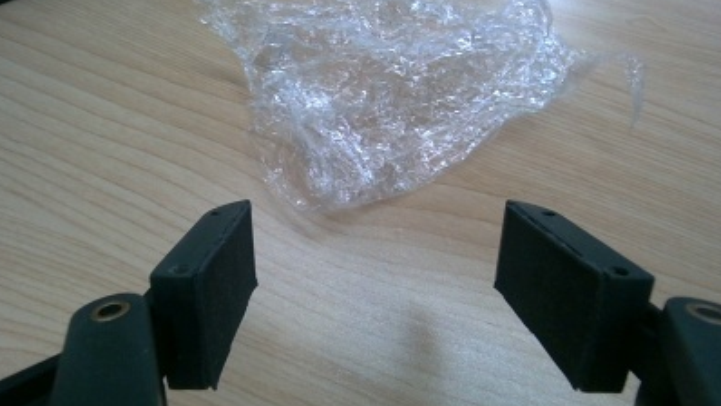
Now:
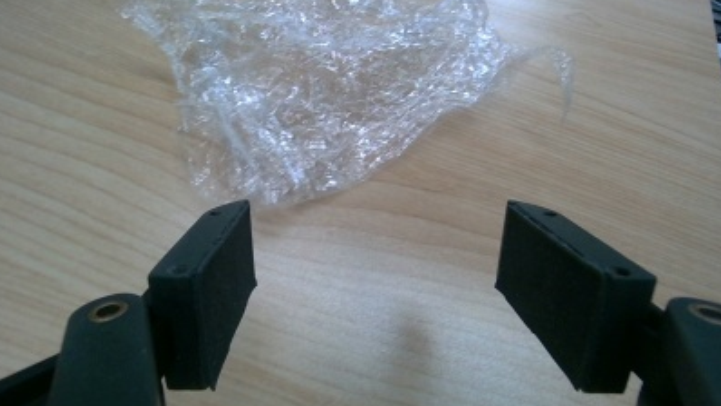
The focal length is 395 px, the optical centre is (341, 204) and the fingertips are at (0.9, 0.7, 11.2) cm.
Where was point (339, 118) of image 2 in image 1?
[404, 121]
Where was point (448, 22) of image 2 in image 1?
[515, 28]
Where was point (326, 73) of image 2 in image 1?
[394, 77]
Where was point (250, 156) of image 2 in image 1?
[323, 157]
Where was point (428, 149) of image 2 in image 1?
[491, 154]
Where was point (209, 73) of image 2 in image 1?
[278, 76]
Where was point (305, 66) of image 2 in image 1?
[372, 70]
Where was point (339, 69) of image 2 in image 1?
[406, 74]
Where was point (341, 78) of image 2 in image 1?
[408, 82]
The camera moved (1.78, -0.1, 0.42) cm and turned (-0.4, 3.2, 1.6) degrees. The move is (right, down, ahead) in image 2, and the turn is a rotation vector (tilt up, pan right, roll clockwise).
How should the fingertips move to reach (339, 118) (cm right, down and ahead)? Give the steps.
Same point in image 1: (404, 121)
Lens distortion: small
Without the rotation = (404, 121) rotated by (0.4, -3.2, -1.6) degrees = (379, 117)
Disparity in x = 379 - 339 = 40 px
Pixels from centre = 379 - 341 = 38 px
Depth = (focal length * move right - pixels from centre * move ahead) / disparity = (395 * 1.78 - 38 * 0.42) / 40 = (703.1 - 15.96) / 40 = 687.14 / 40 = 17.2 cm
Right of the camera = (x - centre x) * depth / focal length = (339 - 341) * 17.2 / 395 = -0.1 cm
Down from the camera = (y - centre y) * depth / focal length = (118 - 204) * 17.2 / 395 = -3.7 cm
From the fingertips = (right, down, depth) - fingertips = (-0.1, -3.7, 17.2) - (0.9, 0.7, 11.2) = (-1.0, -4.4, 6.0) cm
Between the fingers? no
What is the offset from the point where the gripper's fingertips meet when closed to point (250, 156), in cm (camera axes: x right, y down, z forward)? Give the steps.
Same point in image 1: (323, 157)
Lens distortion: small
Without the rotation = (323, 157) rotated by (0.4, -3.2, -1.6) degrees = (299, 155)
Disparity in x = 299 - 250 = 49 px
Pixels from centre = 299 - 341 = -42 px
Depth = (focal length * move right - pixels from centre * move ahead) / disparity = (395 * 1.78 - (-42) * 0.42) / 49 = (703.1 - (-17.64)) / 49 = 720.74 / 49 = 14.7 cm
Right of the camera = (x - centre x) * depth / focal length = (250 - 341) * 14.7 / 395 = -3.4 cm
Down from the camera = (y - centre y) * depth / focal length = (156 - 204) * 14.7 / 395 = -1.8 cm
From the fingertips = (right, down, depth) - fingertips = (-3.4, -1.8, 14.7) - (0.9, 0.7, 11.2) = (-4.3, -2.5, 3.5) cm
Between the fingers? no
